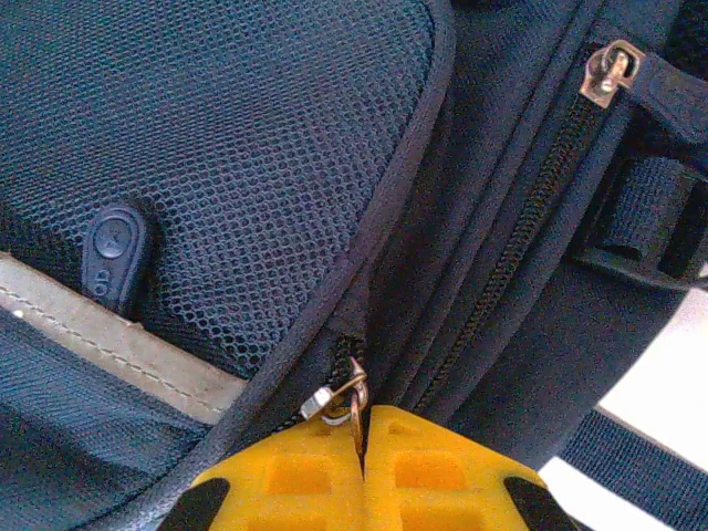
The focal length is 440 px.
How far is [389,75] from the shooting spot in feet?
0.268

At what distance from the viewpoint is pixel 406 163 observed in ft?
0.258

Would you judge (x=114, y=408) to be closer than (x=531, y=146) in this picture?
Yes

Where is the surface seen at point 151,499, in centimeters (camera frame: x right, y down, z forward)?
(-3.7, 4.2, 7.9)

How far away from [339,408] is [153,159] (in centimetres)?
6.0

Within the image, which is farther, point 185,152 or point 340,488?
point 185,152

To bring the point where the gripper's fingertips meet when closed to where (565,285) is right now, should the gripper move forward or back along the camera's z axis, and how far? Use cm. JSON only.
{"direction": "forward", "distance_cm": 2.6}

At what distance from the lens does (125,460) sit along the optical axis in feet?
0.264

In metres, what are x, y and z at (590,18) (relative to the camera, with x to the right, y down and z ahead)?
(0.055, -0.058, 0.100)

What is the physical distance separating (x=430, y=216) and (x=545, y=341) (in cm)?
5.4

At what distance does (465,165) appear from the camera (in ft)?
0.316

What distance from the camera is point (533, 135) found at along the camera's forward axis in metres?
0.098

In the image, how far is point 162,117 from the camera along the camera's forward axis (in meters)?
0.088

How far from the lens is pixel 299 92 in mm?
85

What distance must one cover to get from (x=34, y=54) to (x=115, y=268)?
5.5cm

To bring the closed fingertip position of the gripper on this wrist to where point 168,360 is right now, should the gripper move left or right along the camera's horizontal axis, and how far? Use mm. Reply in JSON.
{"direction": "left", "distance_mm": 35}

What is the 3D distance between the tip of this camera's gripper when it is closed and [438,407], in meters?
0.024

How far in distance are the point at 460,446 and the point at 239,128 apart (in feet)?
0.229

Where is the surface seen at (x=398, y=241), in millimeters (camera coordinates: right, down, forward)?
(10, -6, 92)

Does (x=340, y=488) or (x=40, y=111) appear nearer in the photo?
(x=340, y=488)

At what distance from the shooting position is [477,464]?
0.218 ft

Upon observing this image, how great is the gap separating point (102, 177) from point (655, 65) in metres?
0.122

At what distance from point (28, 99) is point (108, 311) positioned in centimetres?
5.3

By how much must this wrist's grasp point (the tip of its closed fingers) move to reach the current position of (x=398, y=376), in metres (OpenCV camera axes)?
(0.008, -0.011, 0.003)

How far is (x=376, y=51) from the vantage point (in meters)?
0.084
